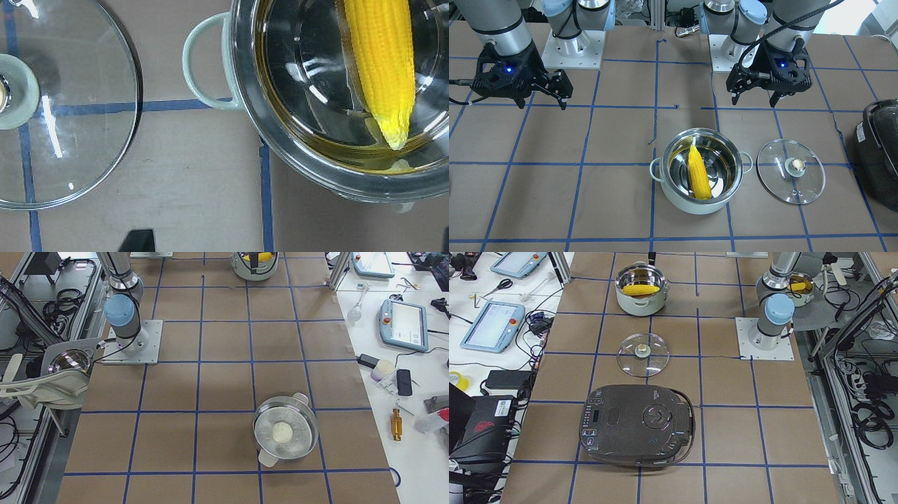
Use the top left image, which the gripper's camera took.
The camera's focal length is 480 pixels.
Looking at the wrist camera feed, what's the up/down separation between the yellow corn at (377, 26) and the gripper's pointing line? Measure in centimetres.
7.1 centimetres up.

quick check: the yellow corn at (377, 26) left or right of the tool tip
I'm going with right.

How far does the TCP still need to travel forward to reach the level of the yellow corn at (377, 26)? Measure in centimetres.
Approx. 23.3 centimetres.

